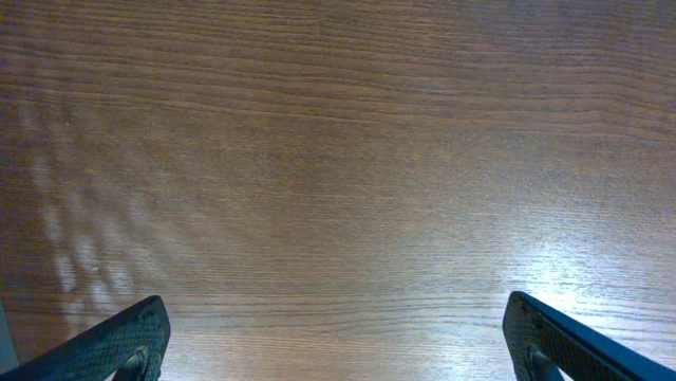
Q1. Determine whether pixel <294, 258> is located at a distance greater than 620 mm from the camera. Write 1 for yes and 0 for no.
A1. 0

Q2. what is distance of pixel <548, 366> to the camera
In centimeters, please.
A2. 8.1 cm

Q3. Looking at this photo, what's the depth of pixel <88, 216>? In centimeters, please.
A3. 24.8 cm

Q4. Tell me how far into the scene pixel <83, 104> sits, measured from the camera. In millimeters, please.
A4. 227 mm

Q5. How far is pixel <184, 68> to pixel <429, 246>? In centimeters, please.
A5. 21.1 cm

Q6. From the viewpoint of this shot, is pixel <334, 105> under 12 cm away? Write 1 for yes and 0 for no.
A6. 0

